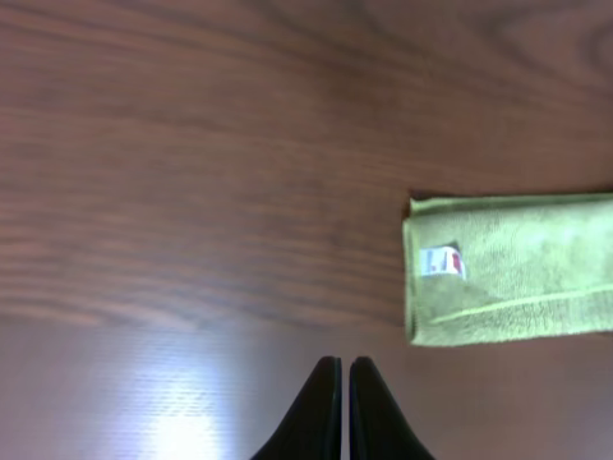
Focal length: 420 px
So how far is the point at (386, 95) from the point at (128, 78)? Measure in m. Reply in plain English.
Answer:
The point at (386, 95) and the point at (128, 78) are 0.183 m apart.
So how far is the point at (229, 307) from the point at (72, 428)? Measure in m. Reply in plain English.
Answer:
The point at (229, 307) and the point at (72, 428) are 0.137 m apart.
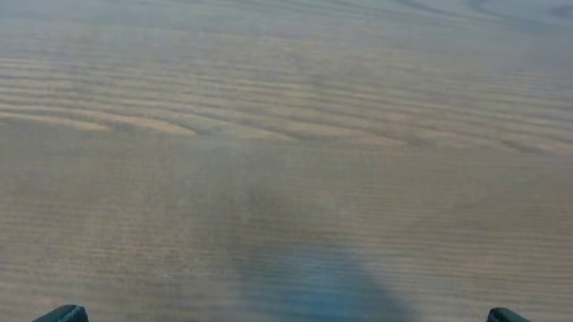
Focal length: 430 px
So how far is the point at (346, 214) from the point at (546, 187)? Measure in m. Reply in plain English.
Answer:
The point at (346, 214) and the point at (546, 187) are 0.156 m apart.
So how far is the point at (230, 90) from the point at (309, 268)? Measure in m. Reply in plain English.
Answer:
The point at (230, 90) and the point at (309, 268) are 0.171 m apart.
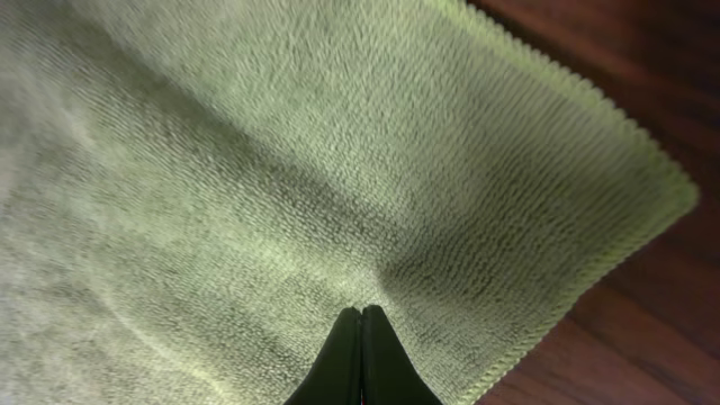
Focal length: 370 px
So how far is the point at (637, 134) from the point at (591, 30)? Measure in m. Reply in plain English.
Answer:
The point at (637, 134) and the point at (591, 30) are 0.030 m apart.
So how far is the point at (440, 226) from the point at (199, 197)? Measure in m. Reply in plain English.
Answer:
The point at (440, 226) and the point at (199, 197) are 0.076 m apart.
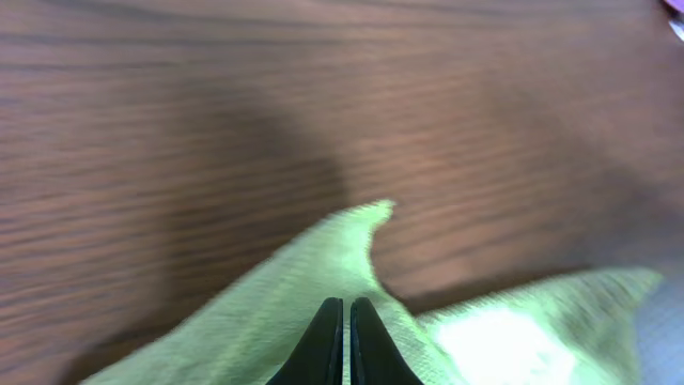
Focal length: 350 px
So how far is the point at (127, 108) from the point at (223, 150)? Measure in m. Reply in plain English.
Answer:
The point at (127, 108) and the point at (223, 150) are 0.045 m apart.
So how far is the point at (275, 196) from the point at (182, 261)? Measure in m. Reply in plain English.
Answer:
The point at (275, 196) and the point at (182, 261) are 0.048 m apart.
